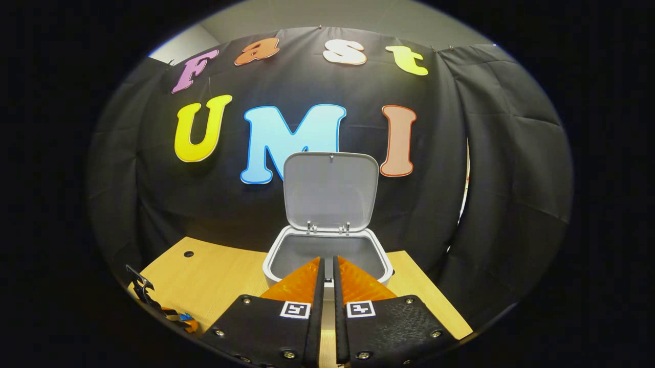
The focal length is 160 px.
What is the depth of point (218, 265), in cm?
47.6
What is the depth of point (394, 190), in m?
0.584
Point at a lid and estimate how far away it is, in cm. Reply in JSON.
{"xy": [330, 178], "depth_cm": 32.9}
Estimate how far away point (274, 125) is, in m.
0.468
